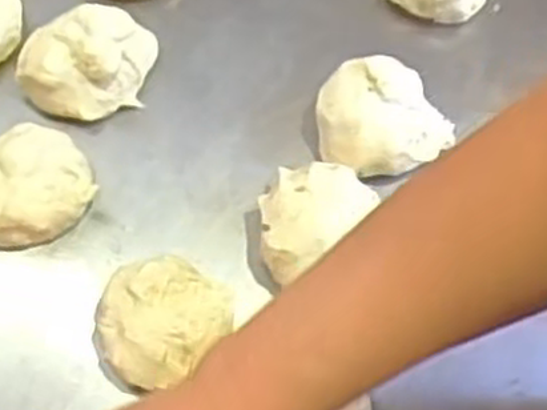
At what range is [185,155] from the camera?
0.599 meters

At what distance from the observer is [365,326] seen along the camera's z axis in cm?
38.5

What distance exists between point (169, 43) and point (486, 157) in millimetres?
288

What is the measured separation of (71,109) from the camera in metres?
0.585

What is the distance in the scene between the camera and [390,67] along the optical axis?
1.869 feet

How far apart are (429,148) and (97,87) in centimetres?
20.0

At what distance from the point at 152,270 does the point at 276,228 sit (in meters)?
0.072

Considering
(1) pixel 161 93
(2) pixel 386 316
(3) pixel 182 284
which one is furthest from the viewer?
(1) pixel 161 93

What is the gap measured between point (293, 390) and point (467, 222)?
0.312 feet

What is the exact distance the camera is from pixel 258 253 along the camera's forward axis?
563 mm

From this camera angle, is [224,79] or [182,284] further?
[224,79]

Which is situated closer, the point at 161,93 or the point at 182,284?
the point at 182,284

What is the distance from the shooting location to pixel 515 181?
0.368 m

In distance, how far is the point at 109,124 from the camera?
23.49 inches

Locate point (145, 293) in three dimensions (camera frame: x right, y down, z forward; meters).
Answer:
(-0.069, 0.048, 0.516)

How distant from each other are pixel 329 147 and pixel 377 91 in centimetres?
4.2

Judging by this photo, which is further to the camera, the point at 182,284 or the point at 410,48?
the point at 410,48

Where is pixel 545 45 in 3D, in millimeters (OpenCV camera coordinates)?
(169, -99, 621)

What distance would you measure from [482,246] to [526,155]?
0.124 feet

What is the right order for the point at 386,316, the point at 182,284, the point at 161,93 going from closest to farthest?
the point at 386,316 < the point at 182,284 < the point at 161,93

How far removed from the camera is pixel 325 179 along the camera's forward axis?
54.6 cm

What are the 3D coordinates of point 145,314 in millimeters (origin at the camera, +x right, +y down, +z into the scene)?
(-69, 59, 512)

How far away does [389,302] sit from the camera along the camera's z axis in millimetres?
383
